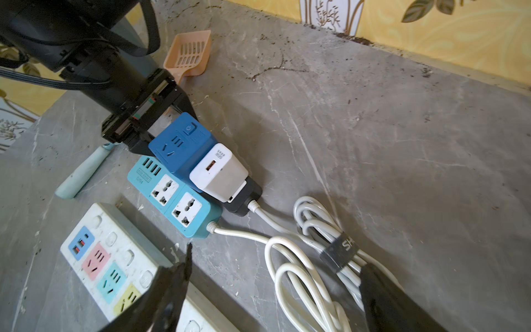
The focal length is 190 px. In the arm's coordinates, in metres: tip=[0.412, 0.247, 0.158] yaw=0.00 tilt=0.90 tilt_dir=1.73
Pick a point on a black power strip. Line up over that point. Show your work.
Black power strip: at (244, 198)
Going straight down, the gripper lands at: (292, 265)
Offset right in the image ≈ -0.057 m
Offset up in the image ≈ 0.069 m
Image right, in the arm's axes = (cos(yaw), sin(yaw)) = (cos(0.00), sin(0.00)) = (1.000, 0.000)
Image up, in the arm's axes = (-sin(yaw), cos(yaw)) = (0.000, 1.000)
Move = offset right × image right + offset up × image up = -0.057 × (1.000, 0.000) + 0.069 × (0.000, 1.000) = (-0.057, 0.069) m
Target = tip + move = (0.412, 0.247) + (-0.057, 0.069) = (0.355, 0.316) m
Length of the move = √((-0.057)² + 0.069²) = 0.089 m
Already lined up (within 0.02 m)? 0.089 ≥ 0.02, so no
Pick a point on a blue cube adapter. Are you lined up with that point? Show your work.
Blue cube adapter: at (181, 144)
Going straight down, the gripper lands at: (292, 265)
Offset right in the image ≈ -0.110 m
Offset up in the image ≈ 0.111 m
Image right, in the arm's axes = (cos(yaw), sin(yaw)) = (cos(0.00), sin(0.00)) = (1.000, 0.000)
Image up, in the arm's axes = (-sin(yaw), cos(yaw)) = (0.000, 1.000)
Move = offset right × image right + offset up × image up = -0.110 × (1.000, 0.000) + 0.111 × (0.000, 1.000) = (-0.110, 0.111) m
Target = tip + move = (0.412, 0.247) + (-0.110, 0.111) = (0.302, 0.358) m
Length of the move = √((-0.110)² + 0.111²) = 0.156 m
Lined up (within 0.02 m)? 0.156 ≥ 0.02, so no
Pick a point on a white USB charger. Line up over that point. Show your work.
White USB charger: at (220, 172)
Going straight down, the gripper lands at: (292, 265)
Offset right in the image ≈ -0.067 m
Offset up in the image ≈ 0.083 m
Image right, in the arm's axes = (cos(yaw), sin(yaw)) = (cos(0.00), sin(0.00)) = (1.000, 0.000)
Image up, in the arm's axes = (-sin(yaw), cos(yaw)) = (0.000, 1.000)
Move = offset right × image right + offset up × image up = -0.067 × (1.000, 0.000) + 0.083 × (0.000, 1.000) = (-0.067, 0.083) m
Target = tip + move = (0.412, 0.247) + (-0.067, 0.083) = (0.345, 0.330) m
Length of the move = √((-0.067)² + 0.083²) = 0.107 m
Already lined up (within 0.02 m)? 0.107 ≥ 0.02, so no
